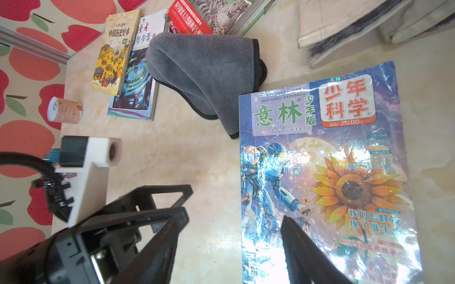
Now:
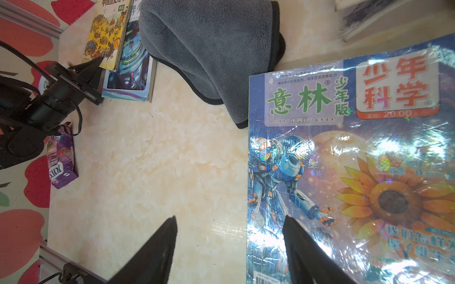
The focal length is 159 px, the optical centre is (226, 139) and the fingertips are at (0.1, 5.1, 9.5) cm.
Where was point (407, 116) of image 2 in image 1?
[356, 124]
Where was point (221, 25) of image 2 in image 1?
[214, 58]
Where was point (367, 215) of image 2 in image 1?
[335, 203]
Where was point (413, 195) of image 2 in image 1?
[365, 183]
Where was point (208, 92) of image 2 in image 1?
[205, 109]
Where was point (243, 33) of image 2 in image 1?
[231, 63]
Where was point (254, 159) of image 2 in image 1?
[245, 163]
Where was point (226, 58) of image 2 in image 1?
[219, 82]
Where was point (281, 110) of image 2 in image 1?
[265, 122]
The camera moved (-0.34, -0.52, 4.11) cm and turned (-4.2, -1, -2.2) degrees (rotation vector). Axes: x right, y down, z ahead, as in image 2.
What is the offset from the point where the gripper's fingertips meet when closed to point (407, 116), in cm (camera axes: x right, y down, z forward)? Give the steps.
In image 1: (356, 124)
Lens distortion: small
With the camera's turn undone = (356, 124) rotated by (4.2, 1, 2.2) degrees = (363, 117)
Disparity in x = 363 − 407 = -44 px
Pixels from centre = 363 − 226 = 137 px
Depth = (focal length × move right − pixels from centre × move ahead) / disparity = (159 × (-0.34) − 137 × 4.11) / (-44) = (-54.06 − 563.07) / (-44) = -617.13 / (-44) = 14.0 cm
Right of the camera = (x − centre x) × depth / focal length = (407 − 226) × 14.0 / 159 = 15.9 cm
Down from the camera = (y − centre y) × depth / focal length = (116 − 139) × 14.0 / 159 = -2.0 cm
Offset = (right, down, depth) − fingertips = (15.9, -2.0, 14.0) − (0.1, 5.1, 9.5) = (15.8, -7.1, 4.5) cm
Is that point where the fingertips would close? no
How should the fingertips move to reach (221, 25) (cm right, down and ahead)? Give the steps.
In image 1: (214, 58)
Lens distortion: small
With the camera's turn undone = (214, 58) rotated by (4.2, 1, 2.2) degrees = (220, 42)
Disparity in y = 42 − 25 = 17 px
Pixels from centre = 42 − 139 = -97 px
Depth = (focal length × move down − pixels from centre × move ahead) / disparity = (159 × (-0.52) − (-97) × 4.11) / 17 = (-82.68 − (-398.67)) / 17 = 315.99 / 17 = 18.6 cm
Right of the camera ≈ -0.6 cm
Down from the camera ≈ -12.5 cm
Offset = (right, down, depth) − fingertips = (-0.6, -12.5, 18.6) − (0.1, 5.1, 9.5) = (-0.7, -17.6, 9.1) cm
Is that point where the fingertips would close? no
